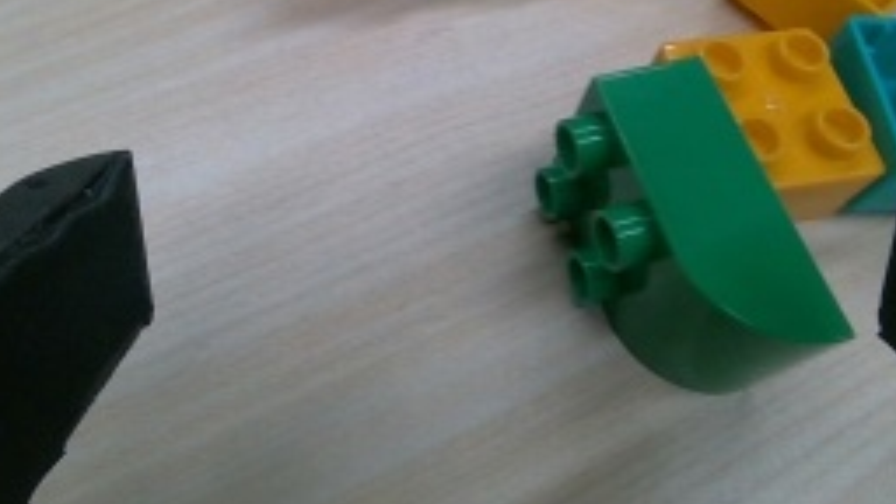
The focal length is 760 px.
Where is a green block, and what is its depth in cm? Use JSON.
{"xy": [694, 264], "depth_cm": 10.4}
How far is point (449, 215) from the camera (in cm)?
13.9
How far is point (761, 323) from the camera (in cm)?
10.1
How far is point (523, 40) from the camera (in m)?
0.161
